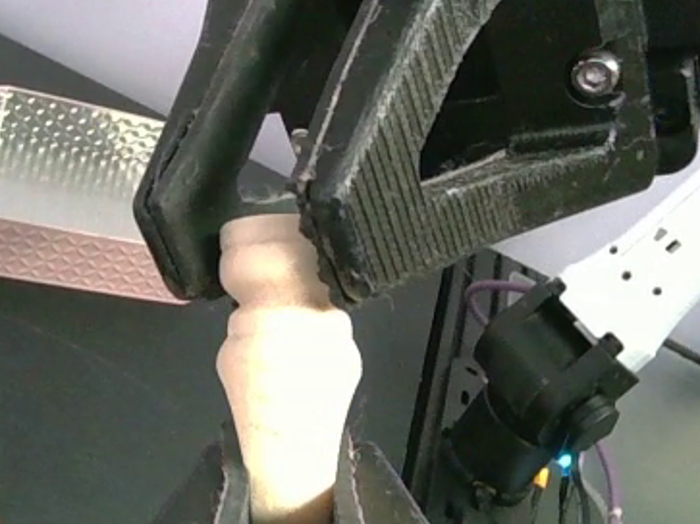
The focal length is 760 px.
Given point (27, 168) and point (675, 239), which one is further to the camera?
point (27, 168)

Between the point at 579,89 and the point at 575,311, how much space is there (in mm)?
358

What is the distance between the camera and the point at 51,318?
1.606 feet

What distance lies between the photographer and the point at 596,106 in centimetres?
12.0

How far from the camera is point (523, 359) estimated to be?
46.2 cm

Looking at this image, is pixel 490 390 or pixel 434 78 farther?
pixel 490 390

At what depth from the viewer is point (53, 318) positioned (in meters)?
0.490

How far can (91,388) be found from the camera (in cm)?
46.1

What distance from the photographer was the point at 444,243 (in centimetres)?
9.4

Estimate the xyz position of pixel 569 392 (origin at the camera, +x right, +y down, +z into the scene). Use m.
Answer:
(0.124, 0.073, 0.444)

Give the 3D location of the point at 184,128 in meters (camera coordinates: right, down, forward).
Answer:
(-0.020, -0.016, 0.090)

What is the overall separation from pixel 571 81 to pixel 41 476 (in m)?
0.376

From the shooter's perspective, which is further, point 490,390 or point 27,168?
point 27,168

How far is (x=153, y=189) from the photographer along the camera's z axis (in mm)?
86

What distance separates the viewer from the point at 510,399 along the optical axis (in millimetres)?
474

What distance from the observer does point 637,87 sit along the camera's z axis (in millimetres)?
120

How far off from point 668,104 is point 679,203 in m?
0.341

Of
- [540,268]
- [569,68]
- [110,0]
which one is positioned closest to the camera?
[569,68]

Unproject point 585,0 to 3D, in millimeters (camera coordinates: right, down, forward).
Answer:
(35, -39, 114)

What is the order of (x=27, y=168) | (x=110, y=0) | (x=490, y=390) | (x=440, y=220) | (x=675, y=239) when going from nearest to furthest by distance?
(x=440, y=220) → (x=675, y=239) → (x=490, y=390) → (x=27, y=168) → (x=110, y=0)

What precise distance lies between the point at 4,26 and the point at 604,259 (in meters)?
0.680

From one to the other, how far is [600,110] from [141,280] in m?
0.449

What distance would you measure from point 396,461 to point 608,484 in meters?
0.173
